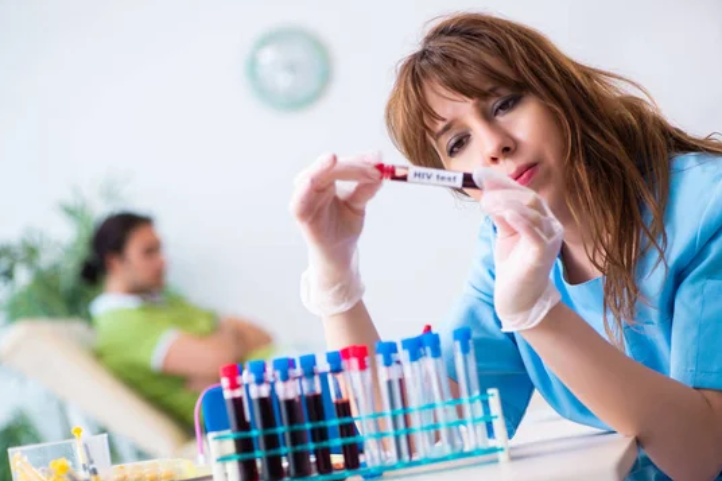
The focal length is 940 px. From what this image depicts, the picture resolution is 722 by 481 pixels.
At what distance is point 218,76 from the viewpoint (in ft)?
16.1

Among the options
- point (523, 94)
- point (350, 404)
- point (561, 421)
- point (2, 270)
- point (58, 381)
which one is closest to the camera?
point (350, 404)

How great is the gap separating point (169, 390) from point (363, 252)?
122 cm

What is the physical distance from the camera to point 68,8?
4864 millimetres

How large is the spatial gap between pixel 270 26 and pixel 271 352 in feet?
5.51

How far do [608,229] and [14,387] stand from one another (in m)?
4.09

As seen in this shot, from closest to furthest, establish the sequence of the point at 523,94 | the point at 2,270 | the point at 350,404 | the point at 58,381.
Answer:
the point at 350,404 → the point at 523,94 → the point at 58,381 → the point at 2,270

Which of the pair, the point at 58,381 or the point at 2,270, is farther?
the point at 2,270

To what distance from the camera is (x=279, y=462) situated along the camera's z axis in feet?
3.08

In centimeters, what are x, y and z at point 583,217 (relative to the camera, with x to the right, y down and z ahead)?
(31, -3, 133)

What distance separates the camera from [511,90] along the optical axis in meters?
1.31

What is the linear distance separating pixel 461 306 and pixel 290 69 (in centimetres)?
360

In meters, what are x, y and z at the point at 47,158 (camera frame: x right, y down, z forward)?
(-1.61, -0.42, 4.86)

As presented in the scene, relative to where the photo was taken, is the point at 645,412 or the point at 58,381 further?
the point at 58,381

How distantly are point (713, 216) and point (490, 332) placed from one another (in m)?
0.39

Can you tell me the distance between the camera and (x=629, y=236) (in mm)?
1259

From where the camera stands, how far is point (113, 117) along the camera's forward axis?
4.89 metres

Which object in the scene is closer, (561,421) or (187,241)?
(561,421)

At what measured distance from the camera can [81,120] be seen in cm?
489

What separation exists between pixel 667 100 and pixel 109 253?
9.07 feet

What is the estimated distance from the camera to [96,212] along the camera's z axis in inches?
186

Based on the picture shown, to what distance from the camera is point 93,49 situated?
4.89 meters

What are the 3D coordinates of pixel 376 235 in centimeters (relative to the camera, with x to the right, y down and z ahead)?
(8, -3, 482)
